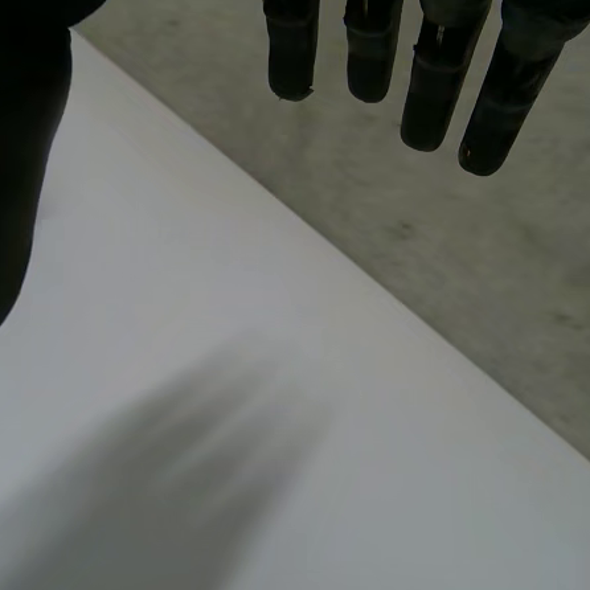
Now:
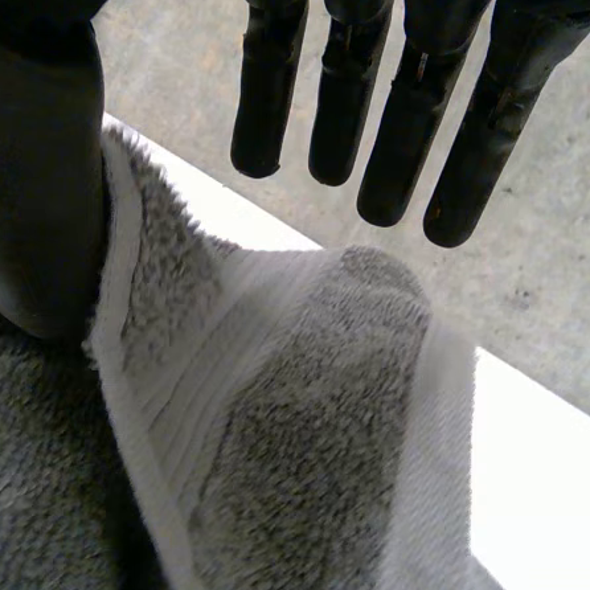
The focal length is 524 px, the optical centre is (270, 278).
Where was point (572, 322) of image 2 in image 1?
[439, 254]
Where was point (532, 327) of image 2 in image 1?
[406, 256]
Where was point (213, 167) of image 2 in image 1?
[137, 70]
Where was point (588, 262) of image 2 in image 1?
[460, 202]
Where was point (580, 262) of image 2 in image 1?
[453, 201]
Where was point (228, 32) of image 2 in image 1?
out of view
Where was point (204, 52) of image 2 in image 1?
out of view
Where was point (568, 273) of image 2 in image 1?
[442, 210]
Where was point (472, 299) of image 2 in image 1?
[359, 225]
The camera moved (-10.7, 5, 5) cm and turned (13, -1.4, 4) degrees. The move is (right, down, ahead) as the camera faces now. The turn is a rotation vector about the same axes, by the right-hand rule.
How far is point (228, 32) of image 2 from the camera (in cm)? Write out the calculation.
In image 1: out of view, so can't triangulate
Depth ≈ 73.6 cm
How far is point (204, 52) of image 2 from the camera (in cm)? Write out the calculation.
In image 1: out of view, so can't triangulate
Depth ≈ 75.6 cm
